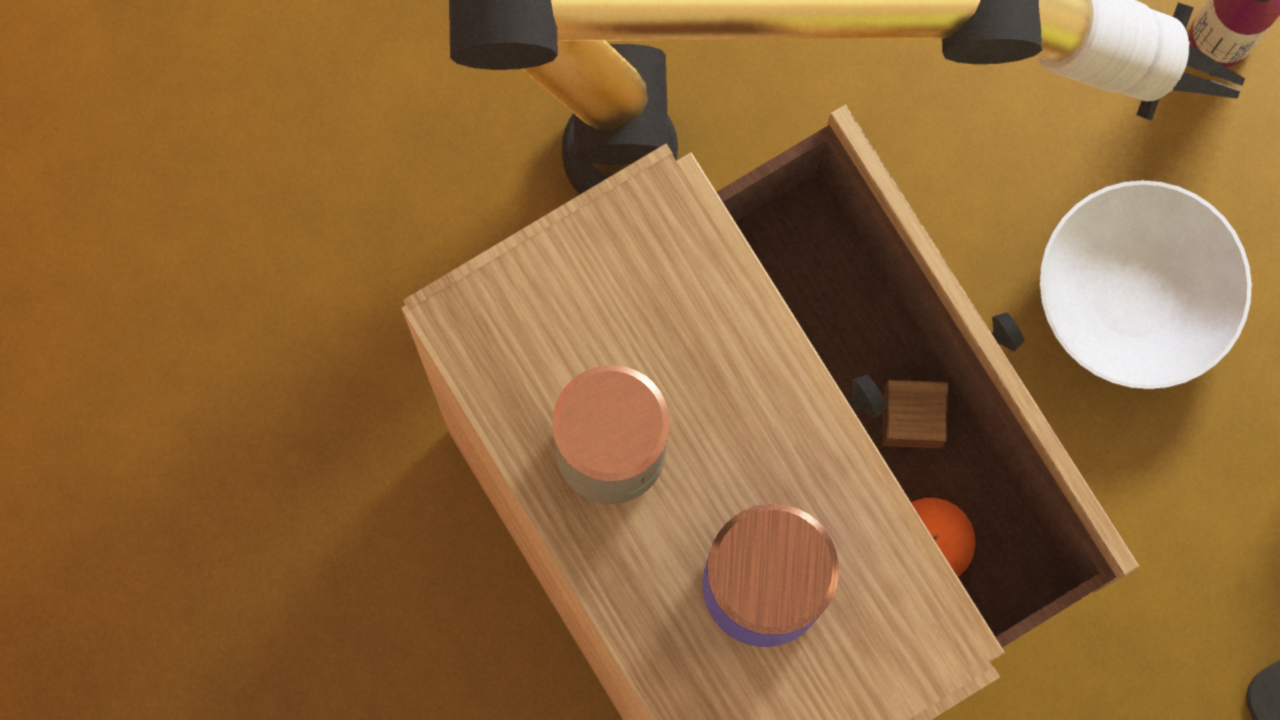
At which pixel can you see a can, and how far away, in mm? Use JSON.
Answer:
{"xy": [770, 575], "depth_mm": 1735}

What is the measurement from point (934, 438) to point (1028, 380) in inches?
14.07

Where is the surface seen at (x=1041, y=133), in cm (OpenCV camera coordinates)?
(32.0, -18.1, 246.7)

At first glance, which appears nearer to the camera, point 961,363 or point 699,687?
point 699,687

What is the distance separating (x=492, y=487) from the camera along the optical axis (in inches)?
85.69

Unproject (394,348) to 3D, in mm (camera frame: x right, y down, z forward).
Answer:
(-193, -9, 2435)

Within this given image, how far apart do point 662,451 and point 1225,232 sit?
810 millimetres

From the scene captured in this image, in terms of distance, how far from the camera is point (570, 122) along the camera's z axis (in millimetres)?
2431

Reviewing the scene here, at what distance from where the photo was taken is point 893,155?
2.463 metres

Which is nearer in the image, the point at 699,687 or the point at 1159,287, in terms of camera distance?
the point at 699,687

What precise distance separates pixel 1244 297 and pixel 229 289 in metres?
0.794

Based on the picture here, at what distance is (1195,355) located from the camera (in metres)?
2.411

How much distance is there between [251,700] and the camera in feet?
7.841

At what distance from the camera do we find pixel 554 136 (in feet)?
8.081

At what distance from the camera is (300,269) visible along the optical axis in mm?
2444

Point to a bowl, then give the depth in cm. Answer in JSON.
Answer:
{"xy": [1145, 284], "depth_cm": 244.4}

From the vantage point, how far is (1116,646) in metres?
2.402

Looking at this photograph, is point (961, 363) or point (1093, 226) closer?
point (961, 363)

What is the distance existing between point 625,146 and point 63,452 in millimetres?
520
